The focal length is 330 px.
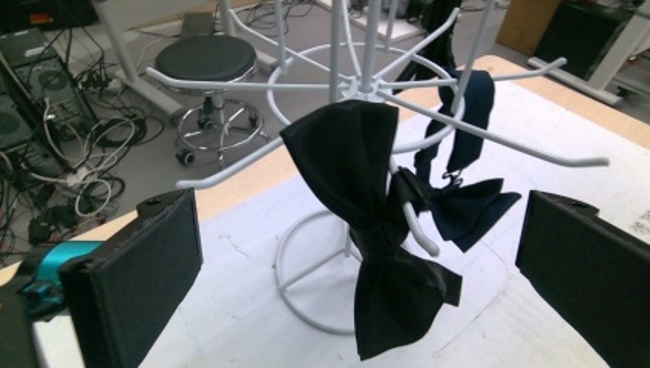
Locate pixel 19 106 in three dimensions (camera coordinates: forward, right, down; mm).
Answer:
(1071, -992, -251)

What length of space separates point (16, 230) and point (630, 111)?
8.970 feet

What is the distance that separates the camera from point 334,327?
0.286 meters

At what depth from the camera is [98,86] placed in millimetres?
1619

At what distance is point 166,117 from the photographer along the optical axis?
153.8 cm

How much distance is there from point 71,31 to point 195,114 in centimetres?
111.9

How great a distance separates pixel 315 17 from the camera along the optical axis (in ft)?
7.718

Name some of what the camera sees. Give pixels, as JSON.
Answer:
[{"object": "navy bow tie", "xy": [460, 203]}, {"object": "black bow tie", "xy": [374, 230]}]

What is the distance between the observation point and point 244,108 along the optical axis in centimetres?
146.6

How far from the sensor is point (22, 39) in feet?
4.181

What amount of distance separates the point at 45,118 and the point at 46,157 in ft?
0.453

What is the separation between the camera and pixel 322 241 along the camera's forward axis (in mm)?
348

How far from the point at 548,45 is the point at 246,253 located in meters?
2.185

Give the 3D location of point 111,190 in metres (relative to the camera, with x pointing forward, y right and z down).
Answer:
(1.245, -0.806, 0.026)

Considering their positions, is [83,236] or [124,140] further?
[124,140]

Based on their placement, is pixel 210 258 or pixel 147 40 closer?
pixel 210 258

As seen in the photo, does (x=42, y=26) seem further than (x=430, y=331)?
Yes

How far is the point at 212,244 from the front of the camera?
1.121 feet
